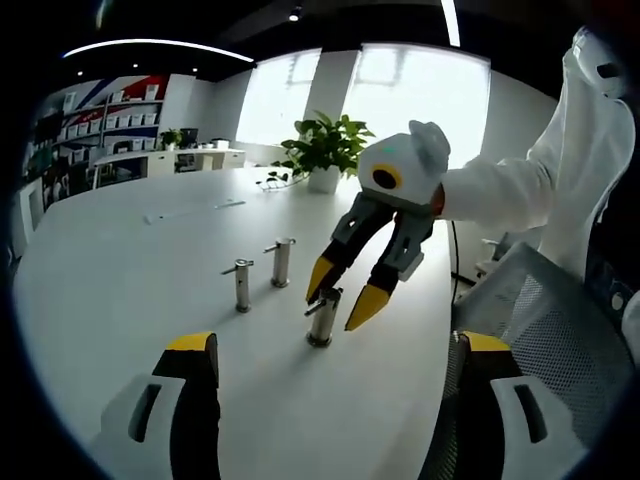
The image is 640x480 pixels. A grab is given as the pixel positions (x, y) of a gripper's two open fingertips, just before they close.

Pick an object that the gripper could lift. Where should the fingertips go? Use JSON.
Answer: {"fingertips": [[232, 275], [250, 299]]}

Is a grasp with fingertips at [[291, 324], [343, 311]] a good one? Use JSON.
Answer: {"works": true}

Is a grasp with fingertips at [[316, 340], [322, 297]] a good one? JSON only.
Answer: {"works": true}

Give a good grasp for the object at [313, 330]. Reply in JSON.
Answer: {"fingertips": [[303, 306], [342, 328]]}

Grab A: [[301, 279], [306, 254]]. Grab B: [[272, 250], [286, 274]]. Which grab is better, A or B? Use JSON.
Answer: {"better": "B", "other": "misses"}

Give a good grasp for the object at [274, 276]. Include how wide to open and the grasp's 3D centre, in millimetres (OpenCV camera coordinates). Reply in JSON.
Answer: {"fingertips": [[254, 258], [304, 266]], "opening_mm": 67, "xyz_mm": [-70, 23, 270]}

